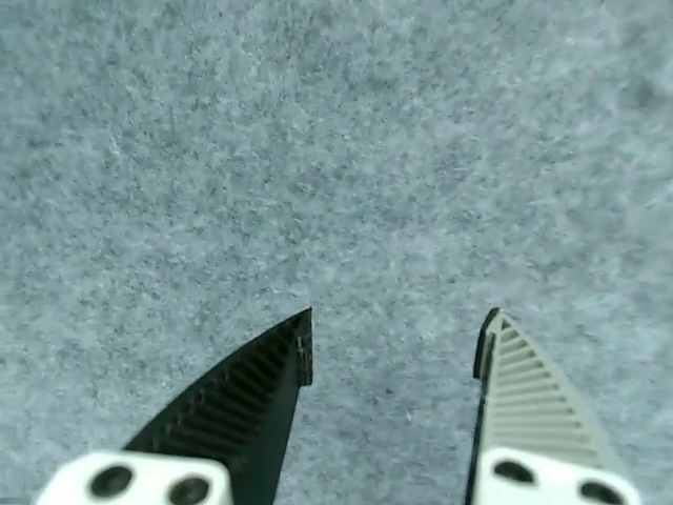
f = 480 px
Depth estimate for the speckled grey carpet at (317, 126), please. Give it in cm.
14.1 centimeters.
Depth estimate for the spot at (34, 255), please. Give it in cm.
16.8 centimeters.
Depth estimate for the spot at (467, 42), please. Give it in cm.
13.0 centimeters.
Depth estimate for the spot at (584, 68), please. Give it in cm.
12.7 centimeters.
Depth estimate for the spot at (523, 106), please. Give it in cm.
13.2 centimeters.
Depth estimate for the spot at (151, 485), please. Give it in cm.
7.1 centimeters.
